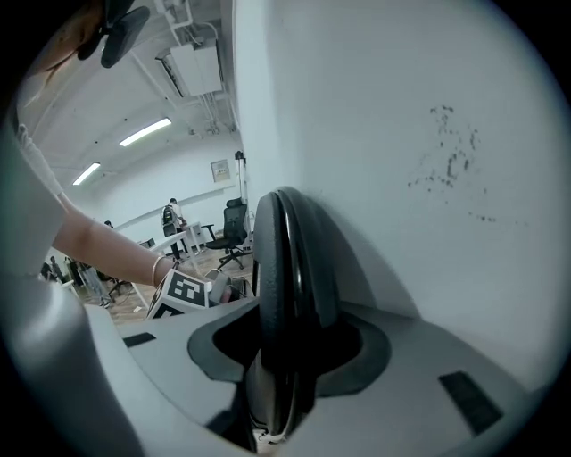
The chair at <234, 220> and pixel <203, 139> differ in depth, and the closer of them is the chair at <234, 220>.
The range from the camera to pixel <177, 190> is 325 cm.
Looking at pixel <202, 170> and pixel <240, 260>, the camera sits closer to pixel <240, 260>.
The camera is separated from pixel <197, 144> by 308 cm.
In this image, the depth of pixel <234, 226> is roughly 237 cm.
